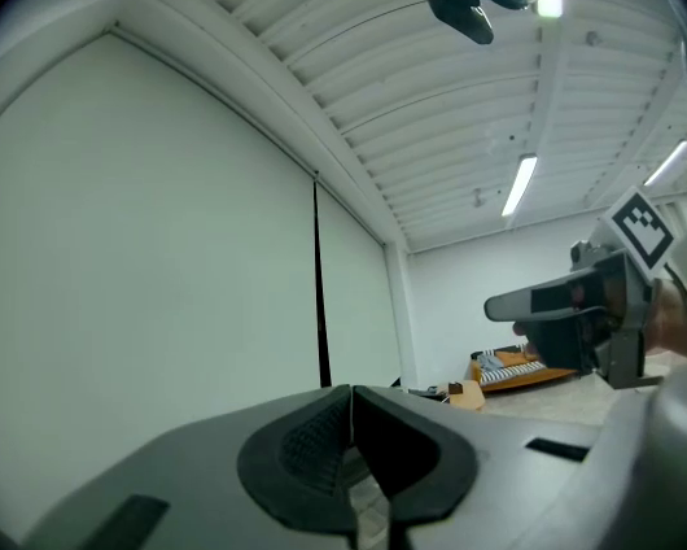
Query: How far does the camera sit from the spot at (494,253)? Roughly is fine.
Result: about 3.1 m
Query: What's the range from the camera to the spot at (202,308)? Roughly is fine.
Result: about 0.6 m
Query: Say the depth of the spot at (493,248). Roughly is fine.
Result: about 3.2 m
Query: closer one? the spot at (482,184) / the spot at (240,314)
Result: the spot at (240,314)
